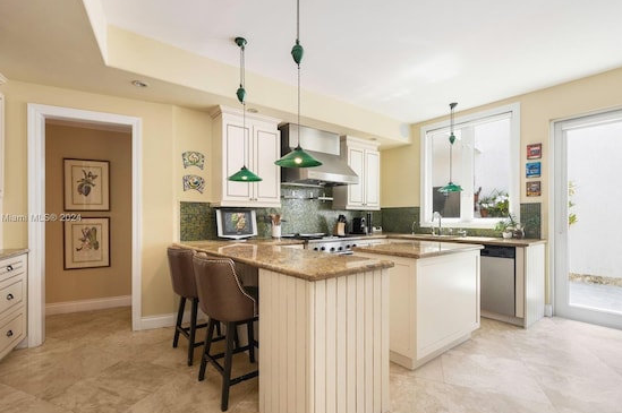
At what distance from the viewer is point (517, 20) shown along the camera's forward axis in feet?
8.40

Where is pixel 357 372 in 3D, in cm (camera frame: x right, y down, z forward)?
(25, 93, 163)

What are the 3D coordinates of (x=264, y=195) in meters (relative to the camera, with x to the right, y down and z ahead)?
(-0.60, -0.13, 3.75)

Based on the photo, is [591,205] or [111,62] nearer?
[111,62]

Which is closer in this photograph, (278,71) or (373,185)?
(278,71)

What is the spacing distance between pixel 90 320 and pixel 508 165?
18.7 feet

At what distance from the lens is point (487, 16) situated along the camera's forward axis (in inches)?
98.0

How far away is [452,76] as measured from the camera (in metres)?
3.50

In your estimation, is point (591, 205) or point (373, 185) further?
point (373, 185)

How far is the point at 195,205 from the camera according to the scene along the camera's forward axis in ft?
11.4

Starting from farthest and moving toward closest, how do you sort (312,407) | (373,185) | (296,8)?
(373,185), (296,8), (312,407)

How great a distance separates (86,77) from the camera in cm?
265

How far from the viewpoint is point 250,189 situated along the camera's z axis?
3.61 metres

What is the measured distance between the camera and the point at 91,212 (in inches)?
150

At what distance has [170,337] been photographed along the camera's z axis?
9.50 ft

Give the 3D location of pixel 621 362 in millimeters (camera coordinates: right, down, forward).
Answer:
(2567, 1305, 2520)

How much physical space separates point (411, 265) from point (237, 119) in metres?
2.52

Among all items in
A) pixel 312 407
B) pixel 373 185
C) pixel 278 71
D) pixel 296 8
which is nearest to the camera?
pixel 312 407

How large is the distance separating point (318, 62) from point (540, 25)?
1.92 metres

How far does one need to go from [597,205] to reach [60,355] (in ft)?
18.9

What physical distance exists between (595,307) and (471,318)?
1.79m

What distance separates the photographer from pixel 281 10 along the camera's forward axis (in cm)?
235

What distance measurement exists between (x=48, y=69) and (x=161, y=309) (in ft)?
8.23
